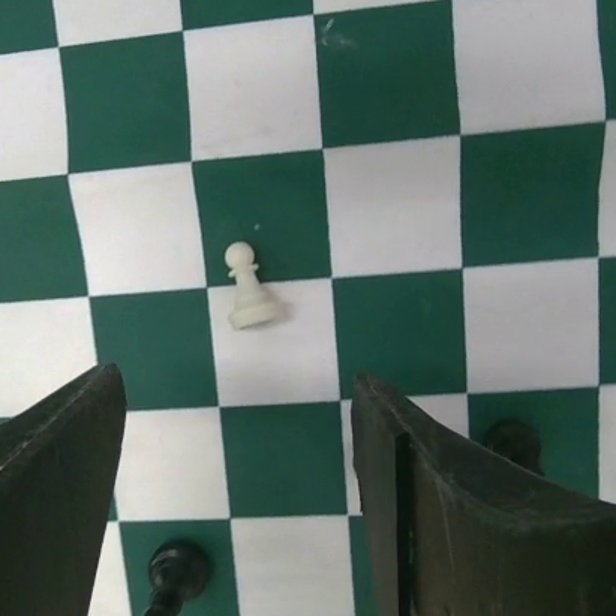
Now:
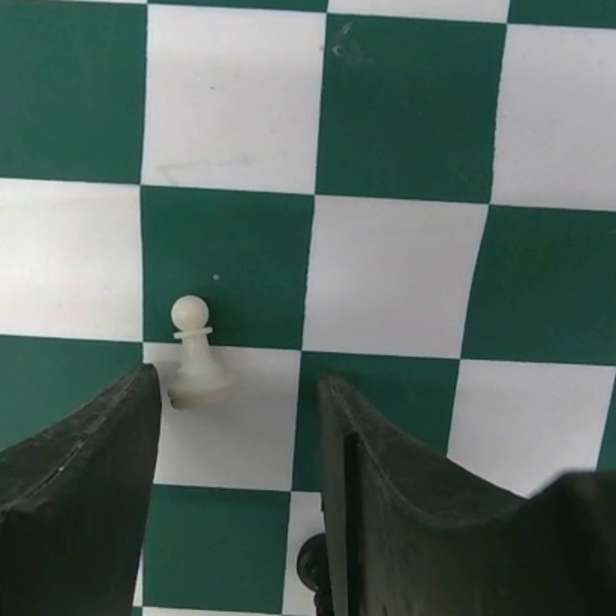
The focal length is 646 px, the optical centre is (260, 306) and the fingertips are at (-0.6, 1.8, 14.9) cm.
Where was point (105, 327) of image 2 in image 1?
[177, 278]
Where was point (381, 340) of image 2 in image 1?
[394, 261]
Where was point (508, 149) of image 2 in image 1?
[468, 91]
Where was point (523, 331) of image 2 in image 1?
[511, 237]
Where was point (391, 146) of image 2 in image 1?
[376, 103]
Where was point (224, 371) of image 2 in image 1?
[273, 300]
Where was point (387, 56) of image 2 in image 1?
[363, 38]
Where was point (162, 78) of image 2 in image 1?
[199, 81]
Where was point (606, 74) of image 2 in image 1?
[537, 23]
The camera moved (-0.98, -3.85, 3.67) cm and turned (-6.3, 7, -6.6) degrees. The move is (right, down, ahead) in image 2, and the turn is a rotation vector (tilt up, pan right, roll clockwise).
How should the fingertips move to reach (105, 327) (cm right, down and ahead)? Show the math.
Match in image 1: (177, 278)
Lens distortion: small
With the camera's turn undone = (177, 278) rotated by (6.3, -7, 6.6) degrees = (102, 190)
Shift in y = 190 - 327 = -137 px
Pixels from centre = 190 - 306 = -116 px
Depth = (focal length · move down - pixels from centre · move ahead) / shift = (646 · (-3.85) - (-116) · 3.67) / (-137) = (-2487.1 - (-425.72)) / (-137) = -2061.38 / (-137) = 15.0 cm
Right of the camera = (x - centre x) · depth / focal length = (105 - 260) · 15.0 / 646 = -3.6 cm
Down from the camera = (y - centre y) · depth / focal length = (327 - 306) · 15.0 / 646 = 0.5 cm
Offset = (right, down, depth) - fingertips = (-3.6, 0.5, 15.0) - (-0.6, 1.8, 14.9) = (-3.0, -1.3, 0.1) cm
Between the fingers? maybe
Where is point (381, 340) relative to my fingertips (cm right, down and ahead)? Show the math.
Match in image 1: (394, 261)
Lens distortion: small
With the camera's turn undone = (394, 261) rotated by (6.3, -7, 6.6) degrees = (323, 202)
Shift in y = 202 - 340 = -138 px
Pixels from centre = 202 - 306 = -104 px
Depth = (focal length · move down - pixels from centre · move ahead) / shift = (646 · (-3.85) - (-104) · 3.67) / (-138) = (-2487.1 - (-381.68)) / (-138) = -2105.42 / (-138) = 15.3 cm
Right of the camera = (x - centre x) · depth / focal length = (381 - 260) · 15.3 / 646 = 2.9 cm
Down from the camera = (y - centre y) · depth / focal length = (340 - 306) · 15.3 / 646 = 0.8 cm
Offset = (right, down, depth) - fingertips = (2.9, 0.8, 15.3) - (-0.6, 1.8, 14.9) = (3.5, -1.0, 0.4) cm
Between the fingers? maybe
